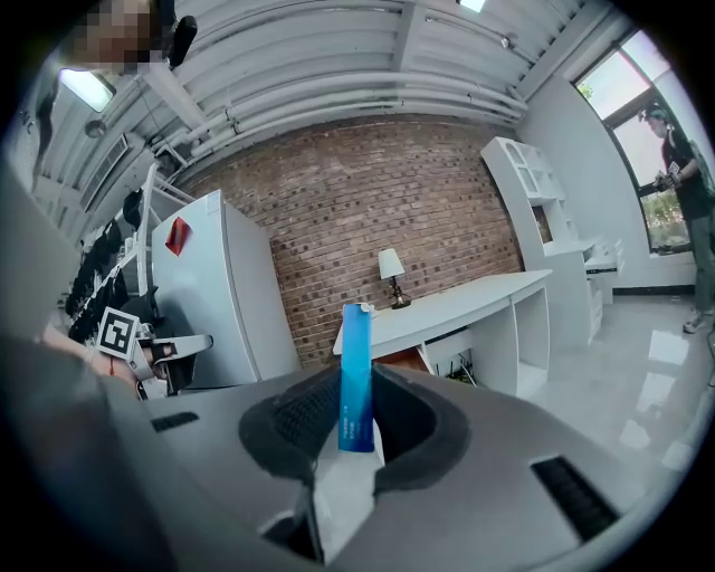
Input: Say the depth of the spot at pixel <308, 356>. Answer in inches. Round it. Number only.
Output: 46
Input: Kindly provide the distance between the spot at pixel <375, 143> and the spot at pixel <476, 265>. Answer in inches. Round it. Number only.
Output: 53
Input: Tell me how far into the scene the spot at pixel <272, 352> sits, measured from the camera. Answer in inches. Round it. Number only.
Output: 30
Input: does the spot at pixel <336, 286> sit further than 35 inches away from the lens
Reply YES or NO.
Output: YES
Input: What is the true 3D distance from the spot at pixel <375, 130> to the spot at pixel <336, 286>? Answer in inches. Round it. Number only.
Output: 58
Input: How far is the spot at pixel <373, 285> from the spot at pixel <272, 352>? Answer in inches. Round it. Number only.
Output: 30
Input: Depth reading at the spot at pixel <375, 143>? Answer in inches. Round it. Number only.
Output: 48
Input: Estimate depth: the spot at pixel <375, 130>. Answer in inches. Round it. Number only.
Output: 49
